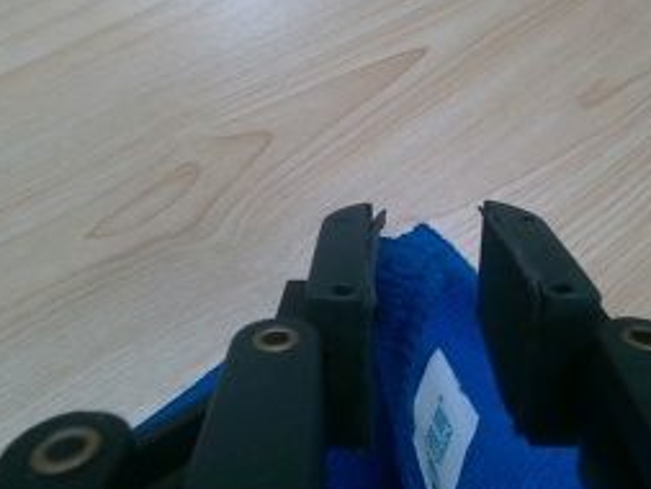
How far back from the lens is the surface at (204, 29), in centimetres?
19.6 cm

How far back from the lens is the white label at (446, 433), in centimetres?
13.2 cm

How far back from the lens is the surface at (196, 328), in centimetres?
15.0 cm

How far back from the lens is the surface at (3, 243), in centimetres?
15.4 cm

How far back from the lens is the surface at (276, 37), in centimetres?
19.8 cm

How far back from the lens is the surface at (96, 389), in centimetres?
14.1 cm

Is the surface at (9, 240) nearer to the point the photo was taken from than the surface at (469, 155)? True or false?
true

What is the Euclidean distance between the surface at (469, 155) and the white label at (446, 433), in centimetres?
9.5 cm

